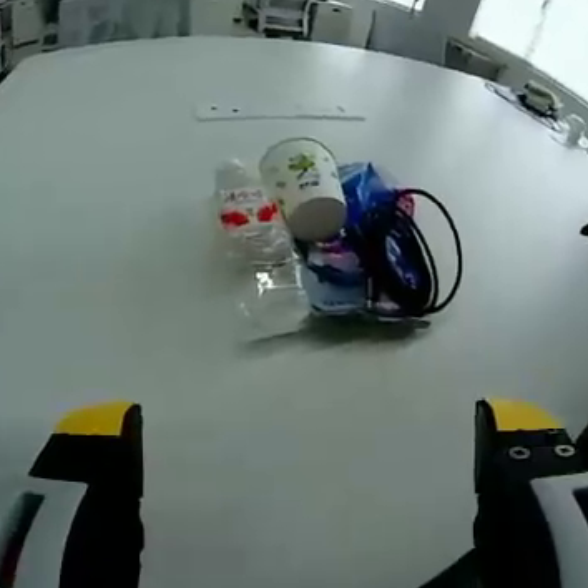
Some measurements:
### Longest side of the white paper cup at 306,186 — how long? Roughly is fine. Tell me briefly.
Around 0.10 meters long.

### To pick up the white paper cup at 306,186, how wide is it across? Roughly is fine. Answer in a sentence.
That'd be about 0.06 meters.

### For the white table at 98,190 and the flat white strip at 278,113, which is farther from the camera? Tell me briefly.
Farther: the flat white strip

